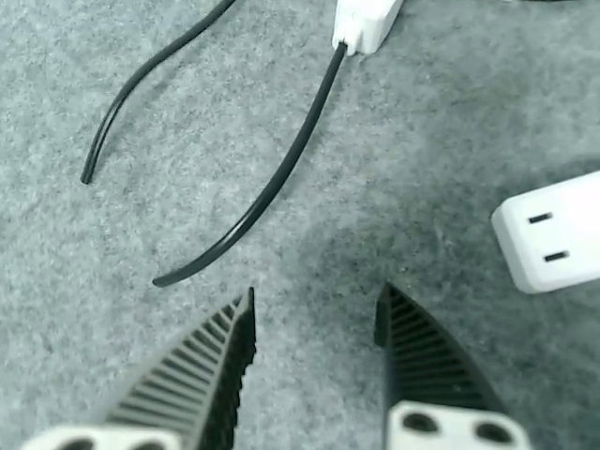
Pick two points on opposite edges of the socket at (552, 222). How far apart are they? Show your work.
Physical span: about 3.0 cm
Endpoints: (542, 188), (571, 285)
Span in the image = sqrt((571 - 542)^2 + (285 - 188)^2) = 101 px
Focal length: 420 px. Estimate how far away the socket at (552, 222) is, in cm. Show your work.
Distance = focal length * physical span / span in the image = 420 * 3.0 / 101 = 12.5 cm
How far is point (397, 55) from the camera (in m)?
0.169
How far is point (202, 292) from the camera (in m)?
0.166
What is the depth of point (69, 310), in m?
0.179
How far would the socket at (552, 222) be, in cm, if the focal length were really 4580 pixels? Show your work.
Distance = focal length * physical span / span in the image = 4580 * 3.0 / 101 = 136.0 cm
